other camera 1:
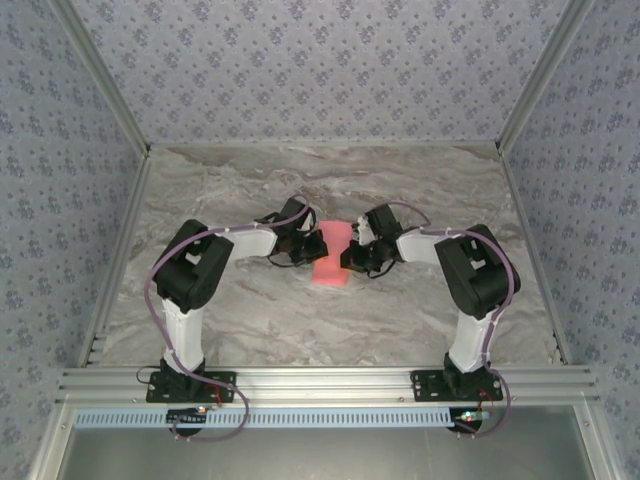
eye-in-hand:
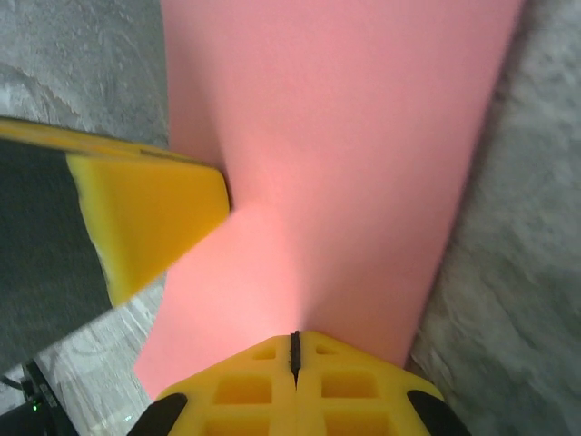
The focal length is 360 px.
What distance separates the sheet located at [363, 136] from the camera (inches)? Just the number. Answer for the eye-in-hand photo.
2.8

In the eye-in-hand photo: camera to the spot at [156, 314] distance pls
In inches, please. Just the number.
6.2

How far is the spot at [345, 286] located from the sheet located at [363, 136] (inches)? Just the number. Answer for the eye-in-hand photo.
1.3

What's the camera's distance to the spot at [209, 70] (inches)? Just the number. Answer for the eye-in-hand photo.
3.8

